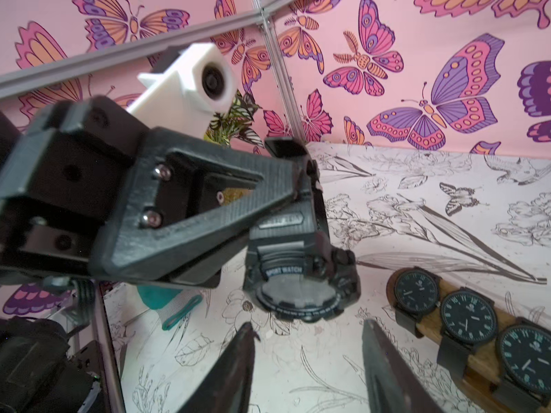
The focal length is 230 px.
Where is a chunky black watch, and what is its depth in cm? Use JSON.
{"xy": [416, 284], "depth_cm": 22.6}
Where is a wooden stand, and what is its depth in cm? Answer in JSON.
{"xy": [473, 380], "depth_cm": 20.3}
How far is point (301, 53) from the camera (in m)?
0.719
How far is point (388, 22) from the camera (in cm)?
52.1
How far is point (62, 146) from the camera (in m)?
0.093
